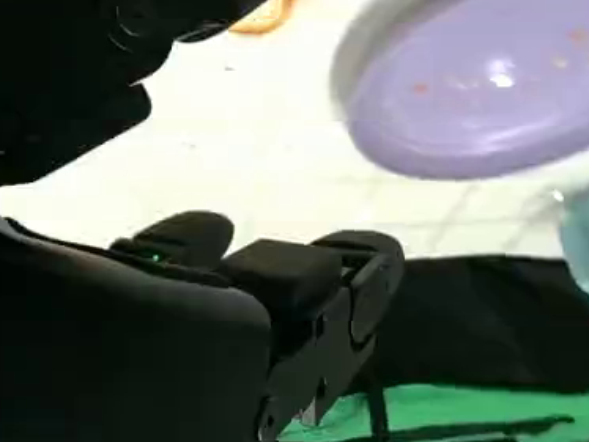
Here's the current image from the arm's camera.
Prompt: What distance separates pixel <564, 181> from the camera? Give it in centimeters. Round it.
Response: 52 cm.

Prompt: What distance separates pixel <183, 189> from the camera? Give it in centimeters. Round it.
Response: 45 cm.

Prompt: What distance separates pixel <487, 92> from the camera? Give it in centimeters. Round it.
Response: 38 cm.

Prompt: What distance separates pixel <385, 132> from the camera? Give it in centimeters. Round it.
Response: 39 cm.

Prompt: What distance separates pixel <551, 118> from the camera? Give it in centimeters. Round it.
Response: 41 cm.

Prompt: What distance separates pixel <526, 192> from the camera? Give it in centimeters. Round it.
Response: 53 cm.

